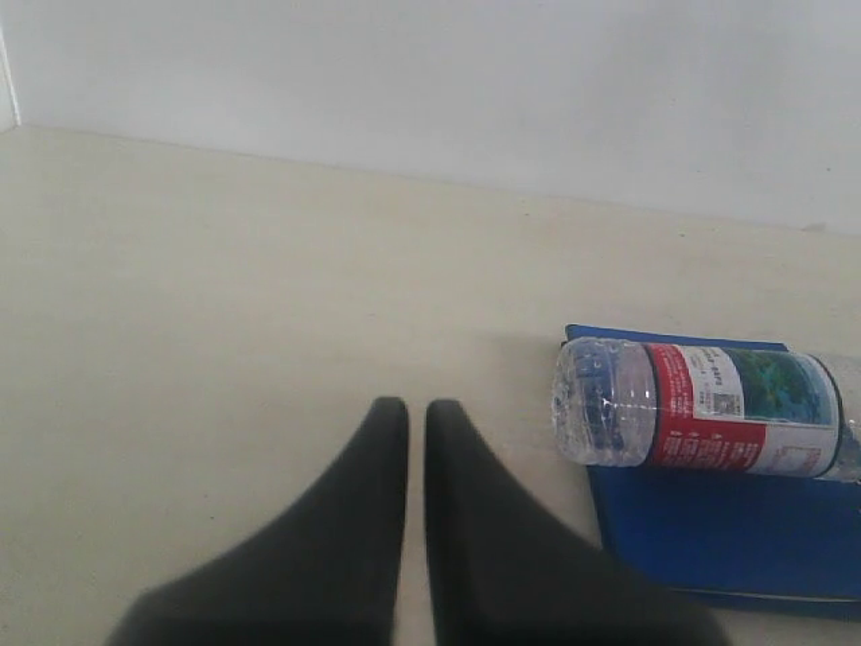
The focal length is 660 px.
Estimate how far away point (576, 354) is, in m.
0.327
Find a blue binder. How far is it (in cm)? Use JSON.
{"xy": [743, 541], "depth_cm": 31.9}
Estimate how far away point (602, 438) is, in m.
0.303
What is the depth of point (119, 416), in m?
0.364
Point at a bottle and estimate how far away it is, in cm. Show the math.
Location: (659, 404)
Edges: (704, 467), (712, 348)
Size in the image = √((712 - 704)² + (467 - 348)²) = 119 px
Physical size ≈ 5.6 cm
Depth = focal length × physical size / size in the image = 660 × 5.6 / 119 = 31.1 cm
